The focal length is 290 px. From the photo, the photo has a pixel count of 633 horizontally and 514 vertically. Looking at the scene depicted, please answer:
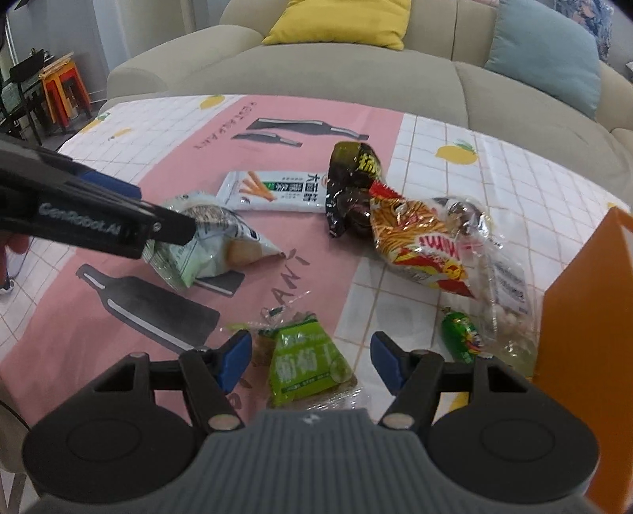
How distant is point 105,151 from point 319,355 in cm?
51.0

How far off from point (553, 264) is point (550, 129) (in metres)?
0.436

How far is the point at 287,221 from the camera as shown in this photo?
0.888 feet

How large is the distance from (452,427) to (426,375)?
0.031 m

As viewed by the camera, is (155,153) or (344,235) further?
(155,153)

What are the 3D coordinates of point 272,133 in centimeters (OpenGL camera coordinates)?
(-5.5, 18.3, -37.6)

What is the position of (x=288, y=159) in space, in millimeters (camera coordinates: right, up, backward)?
(-29, 127, -334)

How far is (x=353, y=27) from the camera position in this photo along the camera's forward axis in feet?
2.171

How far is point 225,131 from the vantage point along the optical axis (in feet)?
1.276

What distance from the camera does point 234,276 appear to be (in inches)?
9.25

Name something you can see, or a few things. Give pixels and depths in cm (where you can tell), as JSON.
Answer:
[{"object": "orange box", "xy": [585, 335]}, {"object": "green snack pack", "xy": [308, 361], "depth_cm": 15.9}, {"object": "clear bag", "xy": [503, 277]}, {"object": "small green candy", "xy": [463, 335], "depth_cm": 17.9}]

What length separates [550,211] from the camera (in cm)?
28.5

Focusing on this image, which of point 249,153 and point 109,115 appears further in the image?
point 109,115

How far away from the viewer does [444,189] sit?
0.299 metres

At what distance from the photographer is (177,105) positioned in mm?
489

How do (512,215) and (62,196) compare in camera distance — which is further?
(512,215)

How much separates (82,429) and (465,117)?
637 mm

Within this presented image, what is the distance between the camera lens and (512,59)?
61.7 centimetres
